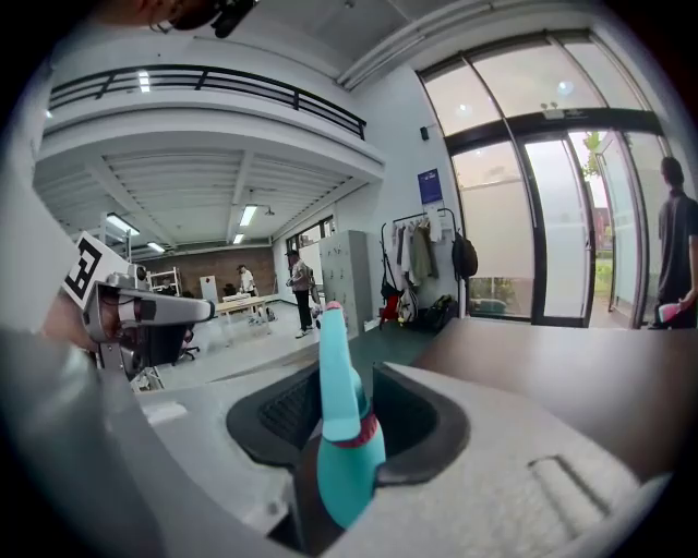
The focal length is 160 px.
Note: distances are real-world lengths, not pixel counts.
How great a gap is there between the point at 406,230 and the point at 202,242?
579.3 cm

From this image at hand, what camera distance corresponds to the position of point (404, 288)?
215.0 centimetres

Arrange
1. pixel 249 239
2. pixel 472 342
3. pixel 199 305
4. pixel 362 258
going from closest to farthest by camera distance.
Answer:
pixel 199 305 < pixel 472 342 < pixel 362 258 < pixel 249 239

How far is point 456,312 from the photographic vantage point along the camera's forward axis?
1678mm

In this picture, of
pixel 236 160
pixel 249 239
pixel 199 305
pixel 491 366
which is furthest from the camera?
pixel 249 239

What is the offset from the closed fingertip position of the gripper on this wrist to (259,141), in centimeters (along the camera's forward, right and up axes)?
(106.6, -86.8, 138.8)

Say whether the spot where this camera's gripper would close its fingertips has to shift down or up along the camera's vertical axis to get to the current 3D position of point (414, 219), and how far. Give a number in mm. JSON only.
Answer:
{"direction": "up", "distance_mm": 842}

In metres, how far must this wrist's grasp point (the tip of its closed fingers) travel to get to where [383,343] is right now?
1.903

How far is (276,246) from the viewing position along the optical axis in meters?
5.772

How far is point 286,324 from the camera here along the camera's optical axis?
3706 mm

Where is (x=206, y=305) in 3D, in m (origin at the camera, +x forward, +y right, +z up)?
(0.153, -0.165, -0.028)

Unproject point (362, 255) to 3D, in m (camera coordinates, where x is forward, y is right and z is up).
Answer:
(2.745, 0.195, 0.429)

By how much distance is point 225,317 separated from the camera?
4426 mm

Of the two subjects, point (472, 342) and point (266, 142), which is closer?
point (472, 342)

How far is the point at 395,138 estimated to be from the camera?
2.025m

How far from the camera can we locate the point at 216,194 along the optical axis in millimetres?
2215

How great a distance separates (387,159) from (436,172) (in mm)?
860

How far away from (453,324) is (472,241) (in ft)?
6.468

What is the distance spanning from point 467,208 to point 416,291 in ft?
4.404

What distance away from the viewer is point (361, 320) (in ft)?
9.082

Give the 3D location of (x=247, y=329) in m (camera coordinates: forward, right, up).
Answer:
(3.410, -2.424, -1.134)

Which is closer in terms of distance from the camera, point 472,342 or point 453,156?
point 472,342

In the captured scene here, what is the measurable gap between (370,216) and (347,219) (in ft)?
1.919

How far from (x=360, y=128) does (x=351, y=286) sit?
2.786 metres

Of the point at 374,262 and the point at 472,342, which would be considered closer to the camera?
the point at 472,342

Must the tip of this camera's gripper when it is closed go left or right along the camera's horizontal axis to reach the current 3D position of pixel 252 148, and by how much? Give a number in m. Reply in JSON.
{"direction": "left", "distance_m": 0.978}

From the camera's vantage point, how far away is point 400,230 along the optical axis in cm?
189.8
